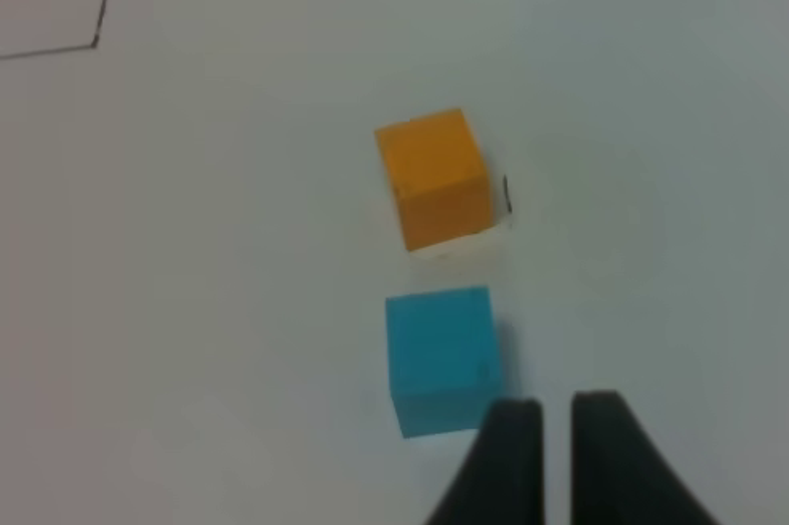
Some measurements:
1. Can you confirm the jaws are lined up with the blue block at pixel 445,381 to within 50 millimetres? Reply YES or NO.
NO
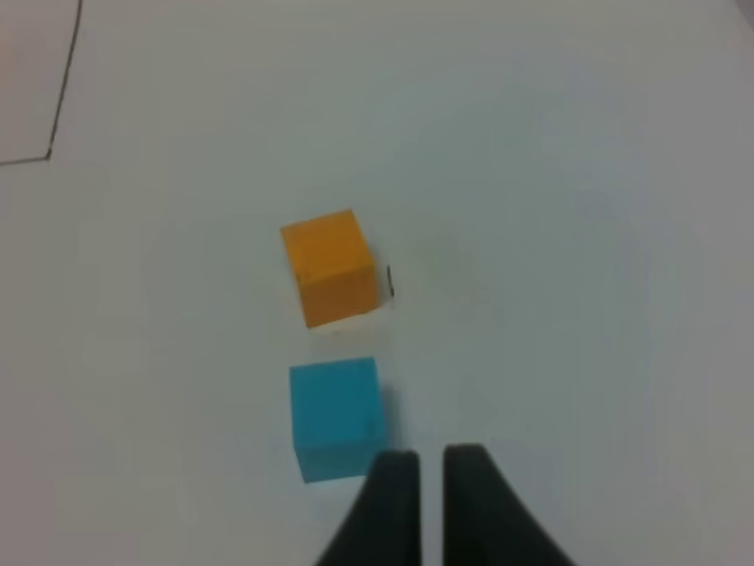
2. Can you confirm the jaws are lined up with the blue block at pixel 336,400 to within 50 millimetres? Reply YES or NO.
NO
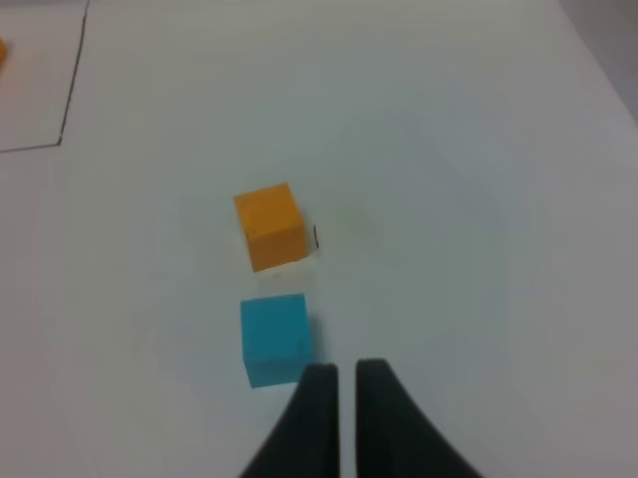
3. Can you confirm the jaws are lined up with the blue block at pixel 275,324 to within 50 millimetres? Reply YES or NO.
NO
